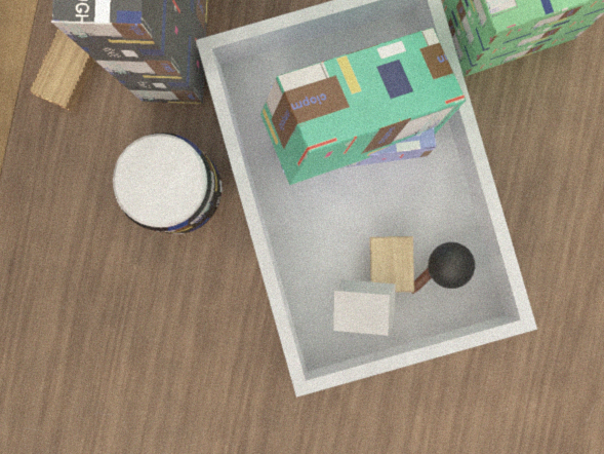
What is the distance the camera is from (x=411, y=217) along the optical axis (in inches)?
35.86

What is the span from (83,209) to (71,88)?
0.106 metres

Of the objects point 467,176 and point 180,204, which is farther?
point 467,176

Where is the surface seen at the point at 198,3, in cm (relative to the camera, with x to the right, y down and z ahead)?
(-8.6, -18.5, 86.3)

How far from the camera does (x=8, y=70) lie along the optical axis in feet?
5.295

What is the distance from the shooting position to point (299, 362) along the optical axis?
2.746 feet

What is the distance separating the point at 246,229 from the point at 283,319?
0.367ft

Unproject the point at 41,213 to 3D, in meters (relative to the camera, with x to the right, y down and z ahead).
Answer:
(-0.231, -0.012, 0.921)

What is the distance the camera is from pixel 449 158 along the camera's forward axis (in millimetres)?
912

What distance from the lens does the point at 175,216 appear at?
2.665 feet

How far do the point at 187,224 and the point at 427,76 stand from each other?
222mm

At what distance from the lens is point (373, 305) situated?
32.99 inches

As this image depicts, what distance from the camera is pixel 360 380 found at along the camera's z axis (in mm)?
910

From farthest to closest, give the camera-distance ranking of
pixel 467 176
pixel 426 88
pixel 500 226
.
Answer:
pixel 467 176 → pixel 500 226 → pixel 426 88

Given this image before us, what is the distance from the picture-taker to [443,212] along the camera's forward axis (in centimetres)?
91.0

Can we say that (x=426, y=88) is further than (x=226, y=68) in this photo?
No

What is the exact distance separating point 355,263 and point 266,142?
0.132m
